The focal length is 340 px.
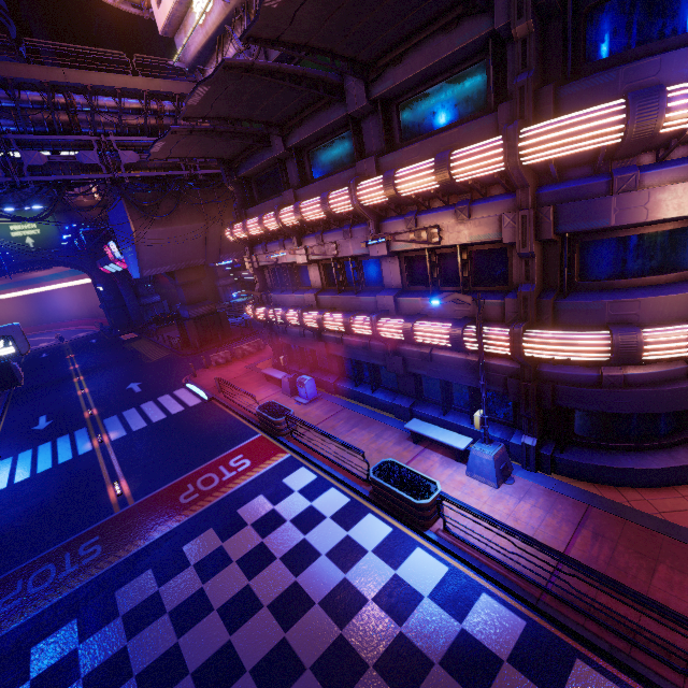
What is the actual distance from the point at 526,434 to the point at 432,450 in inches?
128

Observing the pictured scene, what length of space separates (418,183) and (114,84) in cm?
2195

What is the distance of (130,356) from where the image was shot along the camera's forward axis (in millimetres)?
35750

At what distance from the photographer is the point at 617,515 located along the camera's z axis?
8742mm

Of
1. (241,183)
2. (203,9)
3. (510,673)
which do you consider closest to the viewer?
(510,673)

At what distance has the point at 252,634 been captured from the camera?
7816 mm

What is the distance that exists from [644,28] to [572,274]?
4.95 metres

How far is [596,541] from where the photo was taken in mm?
8234

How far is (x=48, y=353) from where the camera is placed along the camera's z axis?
151 feet

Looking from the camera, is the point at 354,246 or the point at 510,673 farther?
the point at 354,246

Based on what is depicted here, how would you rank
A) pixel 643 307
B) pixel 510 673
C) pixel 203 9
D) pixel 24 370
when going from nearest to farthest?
pixel 510 673, pixel 643 307, pixel 203 9, pixel 24 370

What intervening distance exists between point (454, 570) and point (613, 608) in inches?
122

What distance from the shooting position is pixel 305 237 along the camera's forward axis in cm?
1571

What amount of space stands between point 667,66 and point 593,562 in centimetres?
1028

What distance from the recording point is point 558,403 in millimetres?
9633

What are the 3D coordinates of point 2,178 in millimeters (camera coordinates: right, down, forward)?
(-19069, -9219, 19219)

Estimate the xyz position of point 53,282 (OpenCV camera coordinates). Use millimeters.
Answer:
(-55051, -11702, 65125)

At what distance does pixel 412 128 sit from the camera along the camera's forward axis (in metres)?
10.9

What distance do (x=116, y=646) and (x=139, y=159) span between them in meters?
26.2

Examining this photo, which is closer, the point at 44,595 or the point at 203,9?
the point at 44,595

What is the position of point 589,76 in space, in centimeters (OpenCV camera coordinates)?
(500, -544, 700)

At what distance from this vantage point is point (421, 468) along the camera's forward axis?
11.7 meters

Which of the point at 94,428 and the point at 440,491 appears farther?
the point at 94,428
